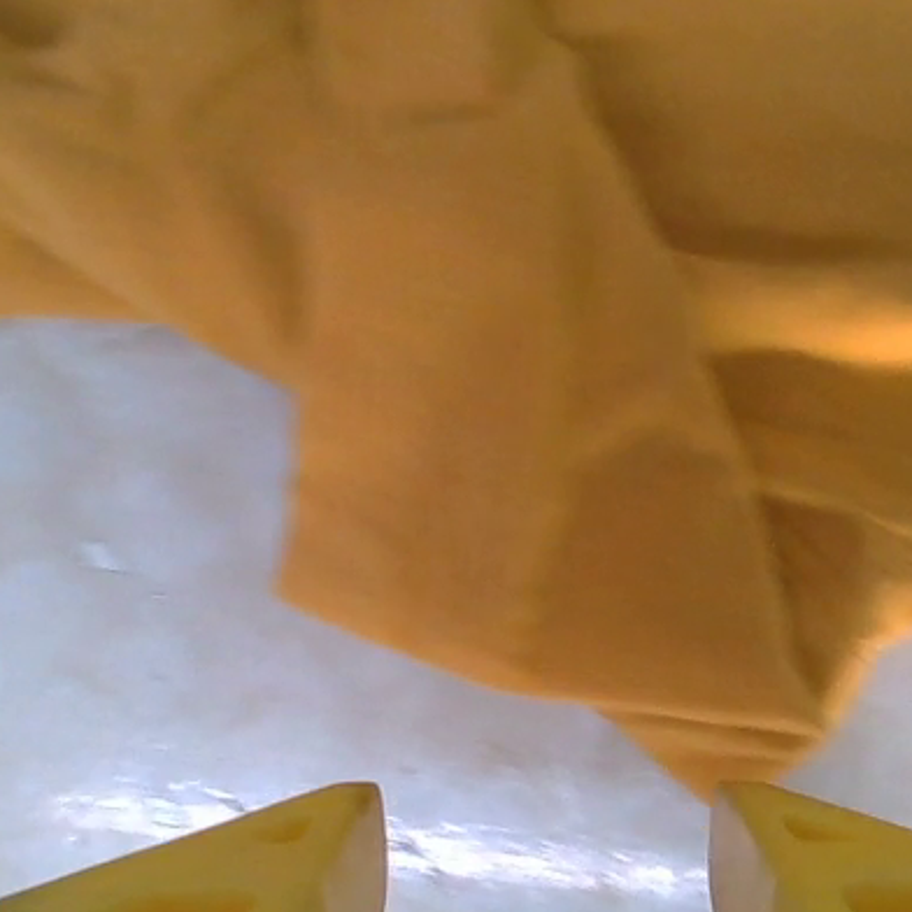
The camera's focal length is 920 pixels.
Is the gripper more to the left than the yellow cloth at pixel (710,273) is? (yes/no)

Yes

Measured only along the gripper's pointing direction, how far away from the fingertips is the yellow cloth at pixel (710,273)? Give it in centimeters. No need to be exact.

10 cm

